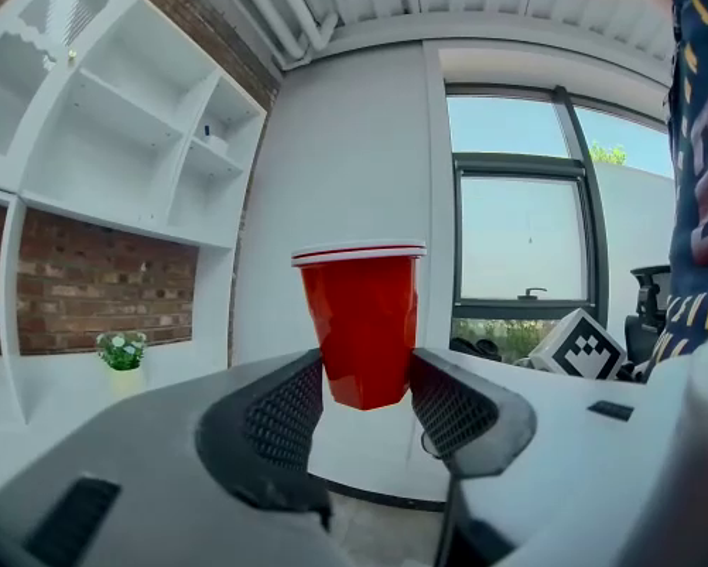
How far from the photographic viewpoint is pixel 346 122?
968mm

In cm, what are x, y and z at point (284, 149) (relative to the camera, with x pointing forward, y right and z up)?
(109.8, -43.2, 79.2)

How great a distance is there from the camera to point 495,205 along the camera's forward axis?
985mm

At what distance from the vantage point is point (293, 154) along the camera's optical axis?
1075mm

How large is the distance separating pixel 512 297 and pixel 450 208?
62.5cm

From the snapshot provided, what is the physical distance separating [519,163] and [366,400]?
1.425m

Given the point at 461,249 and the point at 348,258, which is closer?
the point at 348,258

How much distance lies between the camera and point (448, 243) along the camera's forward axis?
810mm

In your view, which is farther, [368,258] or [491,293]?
[491,293]

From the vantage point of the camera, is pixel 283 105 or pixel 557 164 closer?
pixel 557 164

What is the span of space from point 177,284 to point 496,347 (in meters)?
1.611

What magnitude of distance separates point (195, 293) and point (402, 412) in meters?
1.043

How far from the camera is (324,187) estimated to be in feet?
3.304

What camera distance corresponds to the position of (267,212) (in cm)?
112.2

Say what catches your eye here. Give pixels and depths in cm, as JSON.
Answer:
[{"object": "red plastic cup", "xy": [359, 327], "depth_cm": 10.2}]

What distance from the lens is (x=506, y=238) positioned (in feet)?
3.196

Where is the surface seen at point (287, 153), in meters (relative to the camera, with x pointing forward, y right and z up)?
(1.090, -0.407, 0.754)

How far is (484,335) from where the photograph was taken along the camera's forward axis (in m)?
1.055
